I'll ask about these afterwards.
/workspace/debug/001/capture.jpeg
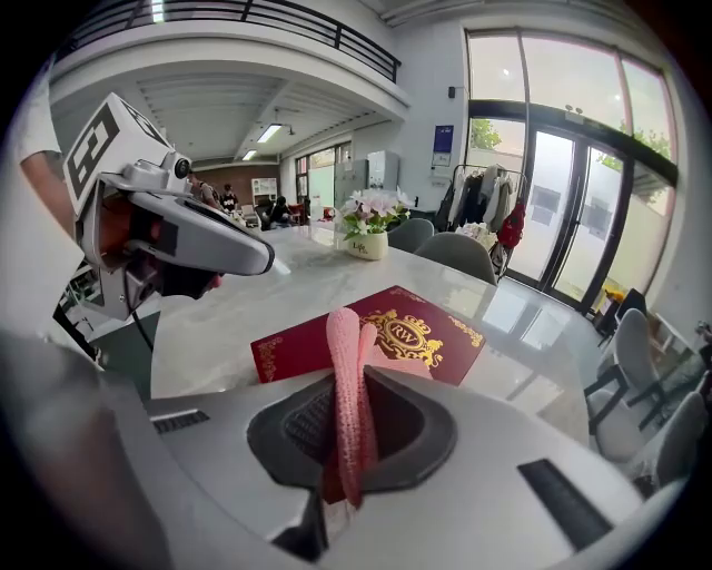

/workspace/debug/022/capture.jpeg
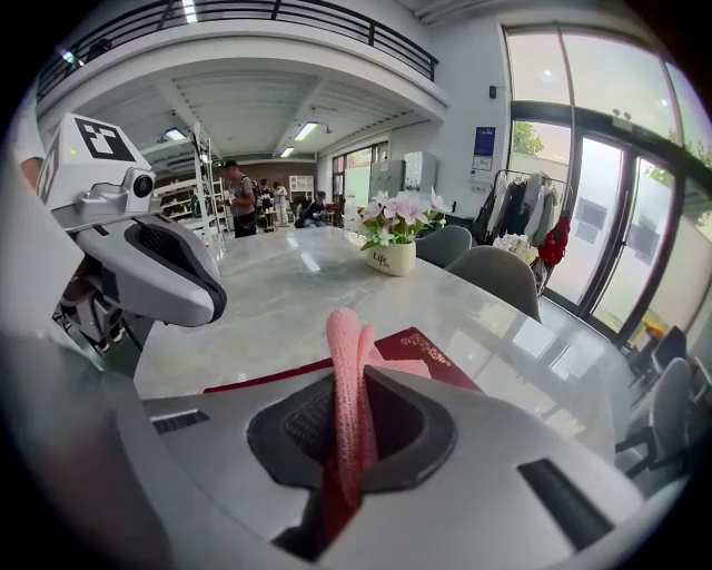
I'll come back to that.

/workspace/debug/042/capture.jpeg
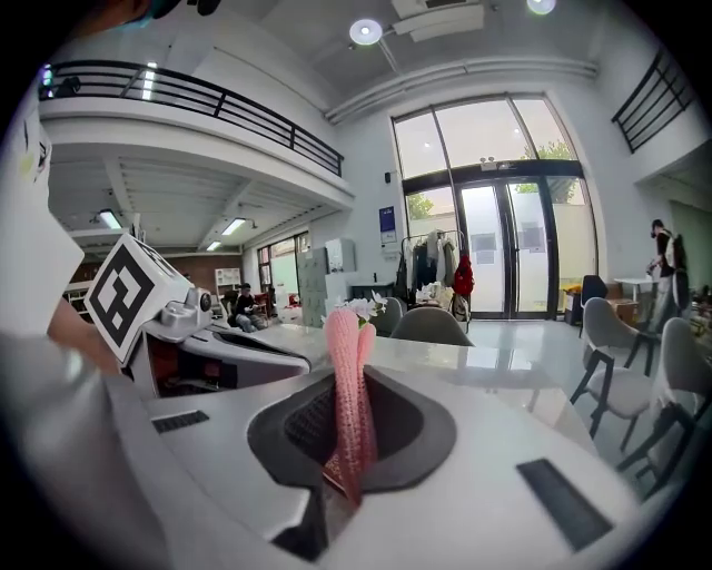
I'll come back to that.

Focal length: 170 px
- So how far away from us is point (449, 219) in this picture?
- 107.5 inches.
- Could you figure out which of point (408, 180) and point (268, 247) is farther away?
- Point (268, 247).
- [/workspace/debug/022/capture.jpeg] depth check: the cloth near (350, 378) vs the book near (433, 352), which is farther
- The book.
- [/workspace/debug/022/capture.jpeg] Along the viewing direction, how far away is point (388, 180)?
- 116.3 inches.
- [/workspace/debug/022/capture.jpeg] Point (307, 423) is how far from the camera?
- 2.4 inches.
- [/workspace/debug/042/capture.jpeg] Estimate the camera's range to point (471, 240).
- 100.6 inches.
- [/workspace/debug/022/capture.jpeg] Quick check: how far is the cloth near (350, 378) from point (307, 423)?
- 1.2 inches.
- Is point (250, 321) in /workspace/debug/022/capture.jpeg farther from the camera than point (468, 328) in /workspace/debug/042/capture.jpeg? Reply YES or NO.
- NO.
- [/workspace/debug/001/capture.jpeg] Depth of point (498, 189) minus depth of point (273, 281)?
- 49.0 inches.
